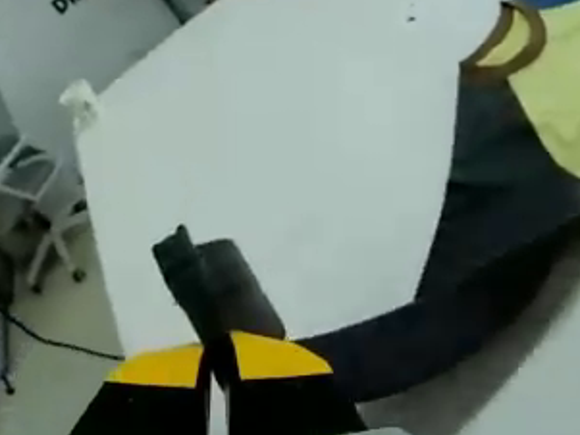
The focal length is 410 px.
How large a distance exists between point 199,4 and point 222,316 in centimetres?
210.3

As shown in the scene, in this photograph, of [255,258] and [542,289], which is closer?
[542,289]

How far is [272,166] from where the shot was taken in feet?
1.35

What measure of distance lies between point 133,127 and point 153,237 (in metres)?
0.28

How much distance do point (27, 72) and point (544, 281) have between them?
251.2 cm

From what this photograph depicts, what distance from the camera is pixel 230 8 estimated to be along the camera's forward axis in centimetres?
77.6

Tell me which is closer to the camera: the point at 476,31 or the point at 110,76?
the point at 476,31

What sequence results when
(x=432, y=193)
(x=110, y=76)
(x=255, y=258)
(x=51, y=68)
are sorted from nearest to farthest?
(x=432, y=193), (x=255, y=258), (x=51, y=68), (x=110, y=76)

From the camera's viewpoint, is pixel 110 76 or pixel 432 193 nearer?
pixel 432 193

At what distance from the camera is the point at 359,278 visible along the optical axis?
296 millimetres

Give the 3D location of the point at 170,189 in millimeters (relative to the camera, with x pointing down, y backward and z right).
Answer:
(-32, -472, -141)

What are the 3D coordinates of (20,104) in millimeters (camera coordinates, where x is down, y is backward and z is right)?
(-612, -1920, -1542)

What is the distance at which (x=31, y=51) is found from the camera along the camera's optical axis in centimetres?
189.7

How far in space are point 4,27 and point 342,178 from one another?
2.39m

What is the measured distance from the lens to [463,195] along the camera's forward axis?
0.953 feet

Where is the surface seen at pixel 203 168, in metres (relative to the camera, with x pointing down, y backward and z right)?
(-0.057, -0.467, -0.101)

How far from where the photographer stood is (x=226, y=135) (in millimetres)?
487

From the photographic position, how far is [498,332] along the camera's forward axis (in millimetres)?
225

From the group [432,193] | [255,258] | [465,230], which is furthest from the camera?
[255,258]

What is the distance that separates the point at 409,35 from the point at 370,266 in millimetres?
294

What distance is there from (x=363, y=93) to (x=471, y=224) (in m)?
0.20

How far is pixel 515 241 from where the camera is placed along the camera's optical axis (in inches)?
9.74

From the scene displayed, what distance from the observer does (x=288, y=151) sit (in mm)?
417
